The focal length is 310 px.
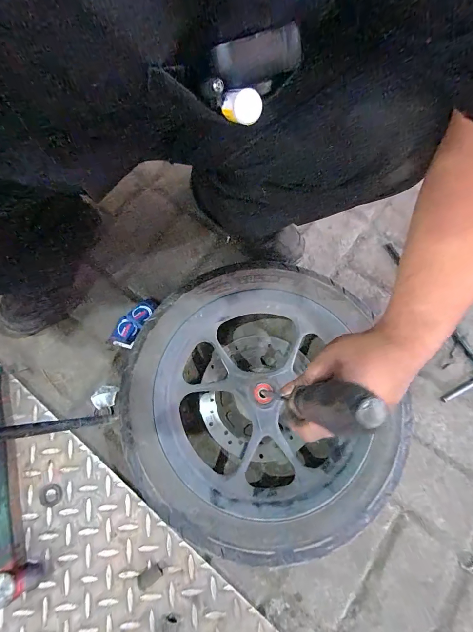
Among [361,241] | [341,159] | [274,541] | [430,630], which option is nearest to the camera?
[341,159]

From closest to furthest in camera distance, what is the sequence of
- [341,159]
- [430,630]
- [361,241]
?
1. [341,159]
2. [430,630]
3. [361,241]

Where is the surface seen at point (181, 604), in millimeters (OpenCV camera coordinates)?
(-80, 419, 445)

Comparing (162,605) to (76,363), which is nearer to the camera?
(162,605)

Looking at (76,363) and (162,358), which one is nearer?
(162,358)

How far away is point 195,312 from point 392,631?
548mm

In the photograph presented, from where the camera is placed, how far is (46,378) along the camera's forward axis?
0.558 meters

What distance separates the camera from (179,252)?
2.113 feet

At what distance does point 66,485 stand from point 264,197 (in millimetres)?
544

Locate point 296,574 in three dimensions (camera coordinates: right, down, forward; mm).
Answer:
(89, 383, 455)

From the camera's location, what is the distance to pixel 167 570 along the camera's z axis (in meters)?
0.459

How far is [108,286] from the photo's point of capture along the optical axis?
61.3cm

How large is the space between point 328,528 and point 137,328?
0.427m

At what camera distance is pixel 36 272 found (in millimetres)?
560

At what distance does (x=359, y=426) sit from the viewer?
0.178 metres

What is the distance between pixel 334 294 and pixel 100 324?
43.8 cm

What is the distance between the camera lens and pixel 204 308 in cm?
49.5

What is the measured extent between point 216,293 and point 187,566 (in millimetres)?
417

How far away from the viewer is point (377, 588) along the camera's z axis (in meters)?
0.462

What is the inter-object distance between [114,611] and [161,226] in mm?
654

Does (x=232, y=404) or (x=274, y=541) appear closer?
(x=274, y=541)

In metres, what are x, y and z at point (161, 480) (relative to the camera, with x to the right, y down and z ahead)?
(-0.102, 0.224, 0.417)

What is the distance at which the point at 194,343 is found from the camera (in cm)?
50.2
